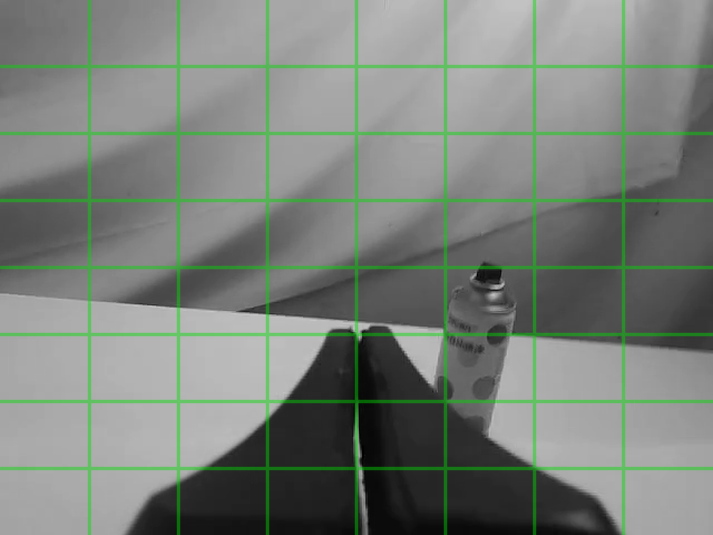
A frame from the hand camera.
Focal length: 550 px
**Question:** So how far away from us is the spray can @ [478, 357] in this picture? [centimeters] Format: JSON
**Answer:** {"result_cm": 48.9}

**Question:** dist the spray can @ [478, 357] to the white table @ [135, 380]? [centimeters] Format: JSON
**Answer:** {"result_cm": 33.1}

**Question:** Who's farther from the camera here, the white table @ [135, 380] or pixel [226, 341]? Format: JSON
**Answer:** {"result": "pixel [226, 341]"}

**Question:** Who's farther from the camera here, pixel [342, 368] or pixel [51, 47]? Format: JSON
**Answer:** {"result": "pixel [51, 47]"}

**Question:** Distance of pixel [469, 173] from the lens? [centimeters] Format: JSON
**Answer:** {"result_cm": 97.4}

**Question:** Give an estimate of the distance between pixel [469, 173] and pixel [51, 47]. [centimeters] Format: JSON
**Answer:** {"result_cm": 69.6}

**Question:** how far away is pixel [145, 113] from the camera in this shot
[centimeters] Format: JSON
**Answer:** {"result_cm": 86.8}

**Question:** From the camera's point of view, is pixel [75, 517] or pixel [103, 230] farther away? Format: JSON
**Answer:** {"result": "pixel [103, 230]"}

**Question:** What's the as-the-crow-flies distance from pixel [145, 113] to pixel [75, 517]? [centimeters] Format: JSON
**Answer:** {"result_cm": 64.4}

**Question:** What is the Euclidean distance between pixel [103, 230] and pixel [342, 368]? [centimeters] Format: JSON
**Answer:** {"result_cm": 91.0}

